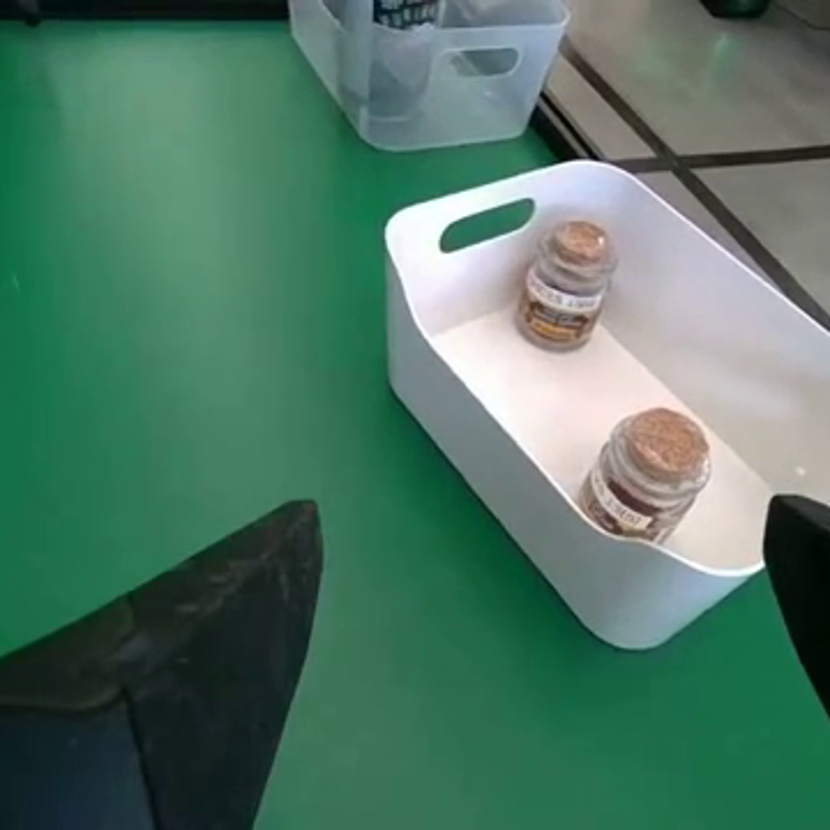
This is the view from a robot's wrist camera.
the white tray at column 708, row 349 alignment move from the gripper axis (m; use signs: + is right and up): (0.104, -0.037)
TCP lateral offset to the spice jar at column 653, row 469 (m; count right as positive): 0.058
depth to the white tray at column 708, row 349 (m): 0.352
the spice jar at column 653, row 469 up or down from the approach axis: down
